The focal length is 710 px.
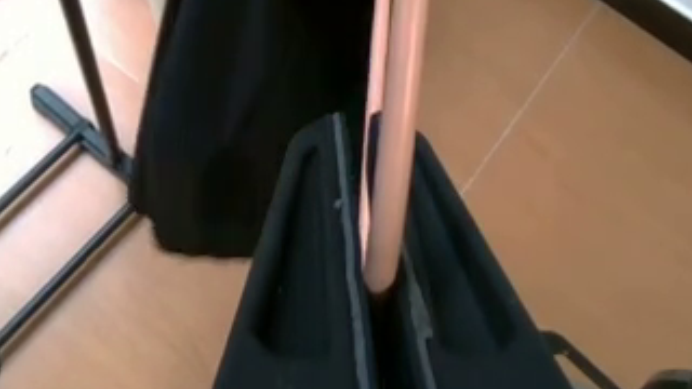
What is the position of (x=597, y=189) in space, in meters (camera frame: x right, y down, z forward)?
(0.465, -0.011, 1.325)

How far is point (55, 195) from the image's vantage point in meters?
1.07

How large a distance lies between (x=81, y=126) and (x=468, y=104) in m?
0.69

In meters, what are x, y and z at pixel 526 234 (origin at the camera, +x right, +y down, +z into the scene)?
(0.317, 0.070, 1.262)

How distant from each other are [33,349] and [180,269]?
0.24m

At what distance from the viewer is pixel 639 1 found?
144.1 centimetres

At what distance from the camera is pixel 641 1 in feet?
4.72

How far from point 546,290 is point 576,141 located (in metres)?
0.30

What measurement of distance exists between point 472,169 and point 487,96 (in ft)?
0.50

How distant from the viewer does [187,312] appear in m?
1.07

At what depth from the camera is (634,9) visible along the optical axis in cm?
145.5

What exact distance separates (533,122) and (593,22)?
27.9 cm

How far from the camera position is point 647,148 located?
4.513 feet

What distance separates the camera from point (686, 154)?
1.39 m

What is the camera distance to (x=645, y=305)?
1.27 m

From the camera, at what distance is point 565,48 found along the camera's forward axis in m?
1.40

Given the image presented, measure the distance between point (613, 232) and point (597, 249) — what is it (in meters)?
0.05

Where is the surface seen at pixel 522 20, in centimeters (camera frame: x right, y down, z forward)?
(34.6, -34.4, 139.4)
